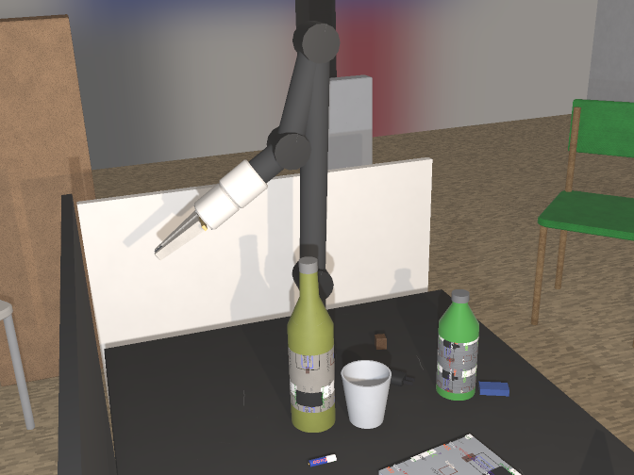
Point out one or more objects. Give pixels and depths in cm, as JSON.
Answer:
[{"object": "block", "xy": [493, 388], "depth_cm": 128.2}, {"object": "bottle", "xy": [310, 355], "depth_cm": 113.5}, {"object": "cup", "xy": [366, 399], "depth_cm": 116.6}]

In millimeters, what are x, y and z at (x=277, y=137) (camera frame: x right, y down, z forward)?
(-67, -171, 1200)

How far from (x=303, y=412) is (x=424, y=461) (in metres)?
0.210

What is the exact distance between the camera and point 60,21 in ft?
7.269

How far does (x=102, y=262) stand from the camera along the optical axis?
149.0cm

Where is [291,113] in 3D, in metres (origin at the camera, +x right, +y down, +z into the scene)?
(-0.044, -0.209, 1.188)

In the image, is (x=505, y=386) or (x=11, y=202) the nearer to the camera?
(x=505, y=386)

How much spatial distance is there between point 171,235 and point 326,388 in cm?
38.2

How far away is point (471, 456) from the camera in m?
1.116

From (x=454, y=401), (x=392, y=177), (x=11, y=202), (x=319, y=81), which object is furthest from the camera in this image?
(x=11, y=202)

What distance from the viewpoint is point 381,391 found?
3.830ft

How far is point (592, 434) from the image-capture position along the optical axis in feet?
3.861

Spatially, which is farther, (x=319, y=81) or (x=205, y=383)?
(x=205, y=383)

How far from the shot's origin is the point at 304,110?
1.187 meters

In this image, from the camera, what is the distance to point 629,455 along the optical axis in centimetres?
112.9

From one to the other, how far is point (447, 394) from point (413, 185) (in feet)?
1.864

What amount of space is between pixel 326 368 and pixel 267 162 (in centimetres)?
36.0

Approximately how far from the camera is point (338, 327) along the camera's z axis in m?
1.526
